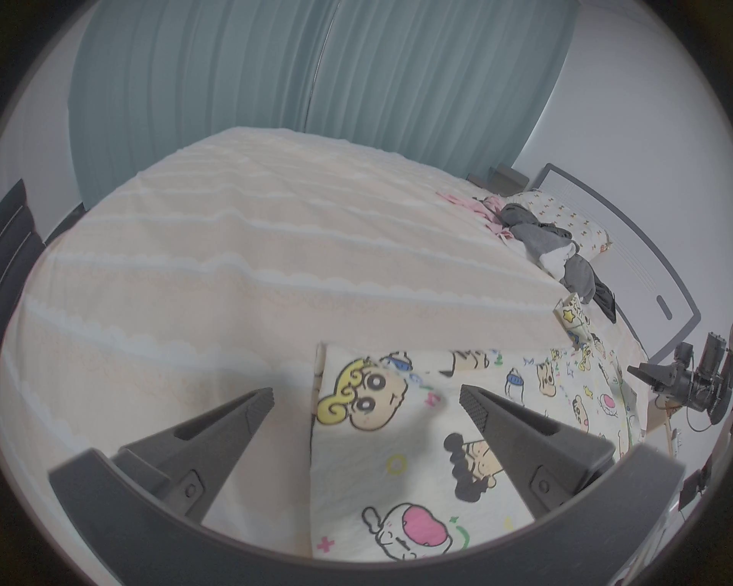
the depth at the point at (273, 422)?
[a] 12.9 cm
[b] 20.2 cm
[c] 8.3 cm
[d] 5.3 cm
[c]
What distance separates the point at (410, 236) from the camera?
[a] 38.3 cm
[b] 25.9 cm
[b]
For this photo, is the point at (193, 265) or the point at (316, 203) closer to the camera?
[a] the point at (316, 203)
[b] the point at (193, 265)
[b]
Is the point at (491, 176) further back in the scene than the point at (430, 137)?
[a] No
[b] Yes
[b]
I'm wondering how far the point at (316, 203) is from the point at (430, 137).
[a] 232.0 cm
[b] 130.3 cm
[b]
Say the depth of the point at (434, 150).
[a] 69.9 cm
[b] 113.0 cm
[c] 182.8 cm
[b]
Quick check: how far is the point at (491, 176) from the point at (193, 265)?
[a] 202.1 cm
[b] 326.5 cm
[a]
